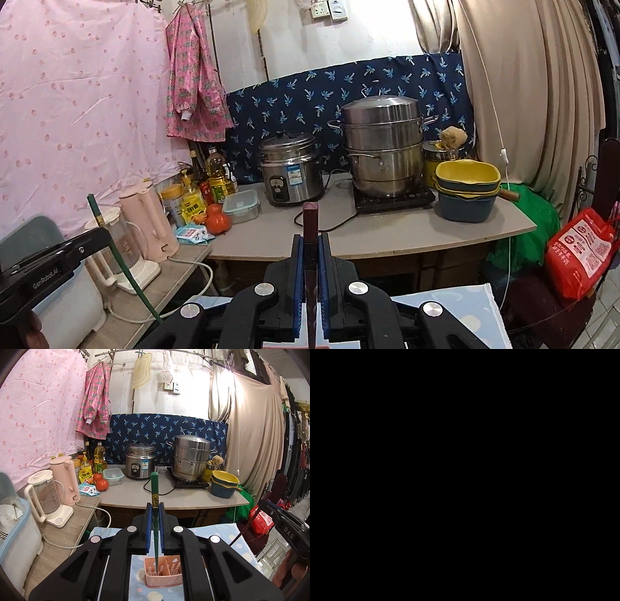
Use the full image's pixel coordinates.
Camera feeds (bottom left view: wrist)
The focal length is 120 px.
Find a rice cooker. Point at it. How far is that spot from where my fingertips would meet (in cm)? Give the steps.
Where the fingertips would meet: at (154, 505), depth ≈ 13.1 cm
Rice cooker: at (140, 463), depth ≈ 85.8 cm
Forward = object depth − fingertip depth = 85.8 − 13.1 = 72.7 cm
Right of the fingertips ≈ -10.4 cm
Down from the fingertips ≈ -11.5 cm
Distance = √(forward² + right² + down²) = √(72.7² + (-10.4)² + (-11.5)²) = 74.3 cm
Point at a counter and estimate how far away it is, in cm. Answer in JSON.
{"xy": [184, 498], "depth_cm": 73.9}
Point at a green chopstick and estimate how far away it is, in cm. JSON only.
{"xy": [155, 488], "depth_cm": 11.5}
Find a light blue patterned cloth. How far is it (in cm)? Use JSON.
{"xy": [222, 533], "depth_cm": 48.6}
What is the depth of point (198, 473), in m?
0.828
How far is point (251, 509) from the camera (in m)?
0.810
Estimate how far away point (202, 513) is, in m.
0.867
